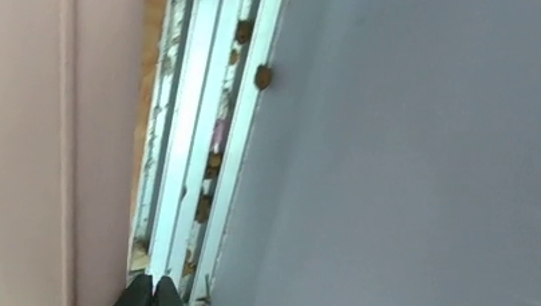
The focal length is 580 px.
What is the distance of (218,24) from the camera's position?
0.760 ft

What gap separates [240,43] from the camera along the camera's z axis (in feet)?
0.793

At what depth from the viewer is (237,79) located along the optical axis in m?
0.250

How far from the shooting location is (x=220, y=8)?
228 mm

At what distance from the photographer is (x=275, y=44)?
24.8 centimetres
